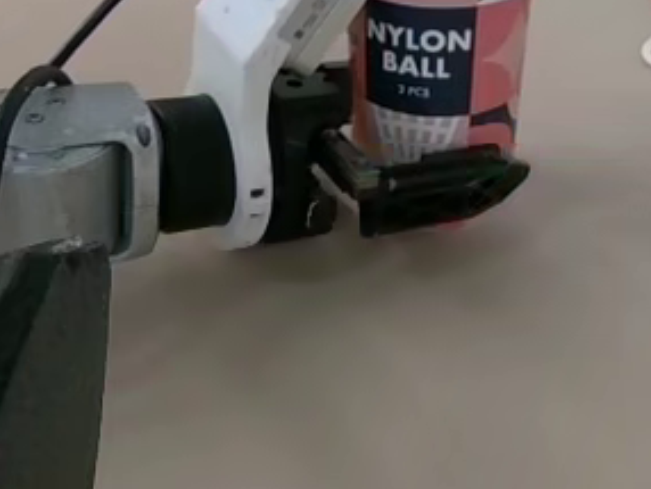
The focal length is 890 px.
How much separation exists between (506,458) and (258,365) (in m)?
0.087

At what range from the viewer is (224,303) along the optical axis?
327mm

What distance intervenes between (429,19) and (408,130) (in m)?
0.046

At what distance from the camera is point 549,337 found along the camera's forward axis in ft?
1.018

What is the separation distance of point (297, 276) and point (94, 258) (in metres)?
0.245

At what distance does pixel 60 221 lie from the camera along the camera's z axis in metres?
0.279

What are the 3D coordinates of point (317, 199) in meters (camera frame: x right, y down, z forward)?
(-0.003, -0.017, 0.332)

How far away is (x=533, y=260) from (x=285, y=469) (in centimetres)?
13.2

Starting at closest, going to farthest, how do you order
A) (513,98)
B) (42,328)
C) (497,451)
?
(42,328) → (497,451) → (513,98)

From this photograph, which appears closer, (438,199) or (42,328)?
(42,328)

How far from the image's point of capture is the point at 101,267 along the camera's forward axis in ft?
0.321

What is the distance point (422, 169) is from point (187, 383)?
4.27 inches

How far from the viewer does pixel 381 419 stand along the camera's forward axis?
0.283 metres

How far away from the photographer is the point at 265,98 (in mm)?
296

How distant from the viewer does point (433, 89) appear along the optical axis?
1.056 ft

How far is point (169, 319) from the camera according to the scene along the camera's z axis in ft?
1.054

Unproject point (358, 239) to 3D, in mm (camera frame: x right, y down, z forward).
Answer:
(13, -2, 356)

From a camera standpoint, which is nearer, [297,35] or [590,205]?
[297,35]

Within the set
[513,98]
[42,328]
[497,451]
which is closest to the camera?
[42,328]

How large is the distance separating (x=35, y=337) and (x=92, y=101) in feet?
0.731

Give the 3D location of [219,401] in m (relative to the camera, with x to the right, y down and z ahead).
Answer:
(-0.034, 0.050, 0.291)

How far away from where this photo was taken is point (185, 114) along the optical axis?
0.301 meters

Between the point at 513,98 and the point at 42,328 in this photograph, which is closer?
the point at 42,328
